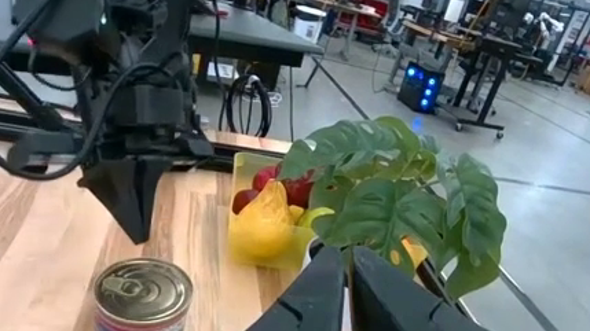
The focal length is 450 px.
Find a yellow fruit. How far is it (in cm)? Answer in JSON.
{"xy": [261, 228], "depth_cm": 52.0}
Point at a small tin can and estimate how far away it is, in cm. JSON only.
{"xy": [142, 287], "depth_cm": 37.9}
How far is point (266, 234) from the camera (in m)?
0.52
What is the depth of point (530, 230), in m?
3.02
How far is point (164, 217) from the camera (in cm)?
58.0
